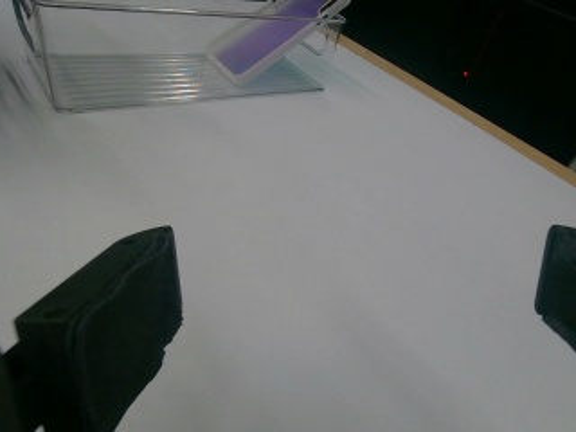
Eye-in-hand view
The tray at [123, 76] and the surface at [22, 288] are 22.3 centimetres apart.
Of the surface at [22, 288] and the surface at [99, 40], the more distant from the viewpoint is the surface at [99, 40].
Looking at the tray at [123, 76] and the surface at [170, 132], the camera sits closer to the surface at [170, 132].
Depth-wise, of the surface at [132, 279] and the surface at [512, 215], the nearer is the surface at [132, 279].
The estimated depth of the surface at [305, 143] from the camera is 32.8 centimetres.
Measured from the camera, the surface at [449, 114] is 45.1 centimetres away.
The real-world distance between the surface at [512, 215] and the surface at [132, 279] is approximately 32.5 centimetres.
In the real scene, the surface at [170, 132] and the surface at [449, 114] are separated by 32.4 centimetres, point to point.
